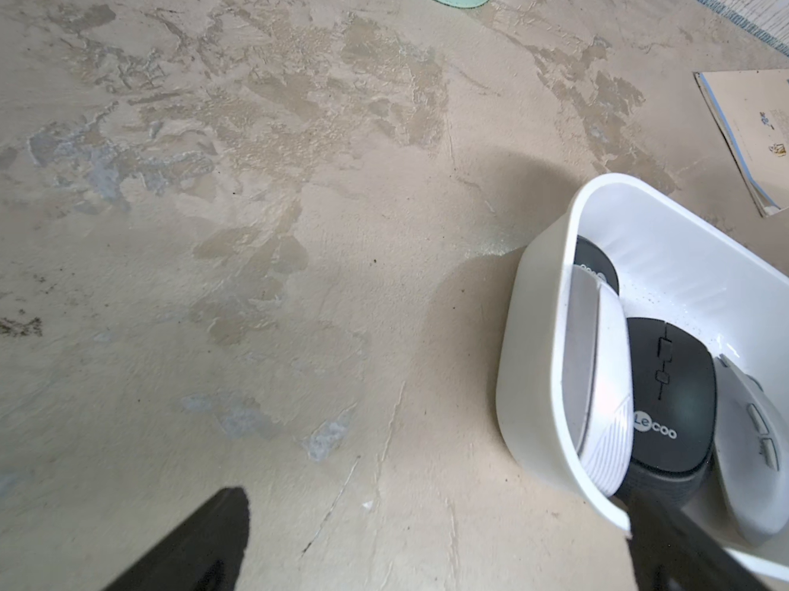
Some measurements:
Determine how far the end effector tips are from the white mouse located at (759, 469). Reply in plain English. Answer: The Euclidean distance from the gripper fingertips to the white mouse located at (759, 469) is 235 mm.
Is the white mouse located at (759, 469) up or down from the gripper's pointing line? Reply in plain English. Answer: To aim directly at the white mouse located at (759, 469), the end effector must shift, in its own frame, down.
